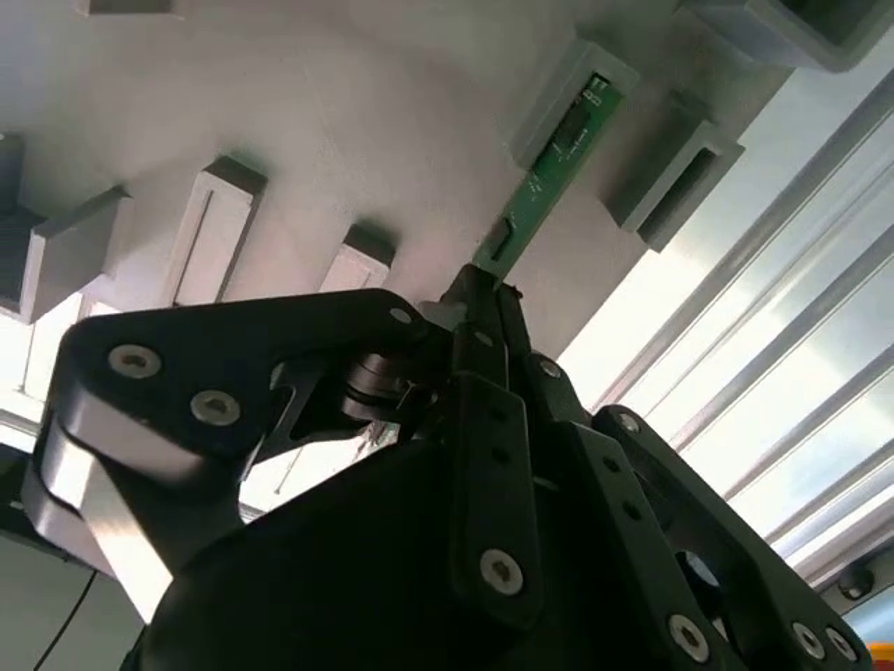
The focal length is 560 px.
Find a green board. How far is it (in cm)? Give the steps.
Pixel: (556, 167)
Edges: (488, 270), (609, 85)
Apparent size = √((609 − 488)² + (270 − 85)²) = 221 px
True size ≈ 6.0 cm
Distance from the camera = focal length × true size / apparent size = 560 × 6.0 / 221 = 15.2 cm
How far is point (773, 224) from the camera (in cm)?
18.6
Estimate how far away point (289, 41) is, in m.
0.156
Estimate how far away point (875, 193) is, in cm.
17.9
